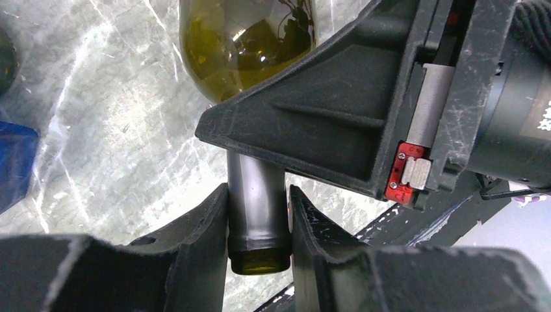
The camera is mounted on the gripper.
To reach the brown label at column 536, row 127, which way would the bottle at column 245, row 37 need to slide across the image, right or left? Right
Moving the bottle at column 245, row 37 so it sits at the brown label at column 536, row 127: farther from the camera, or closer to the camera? Closer
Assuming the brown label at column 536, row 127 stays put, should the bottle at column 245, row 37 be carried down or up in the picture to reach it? Down
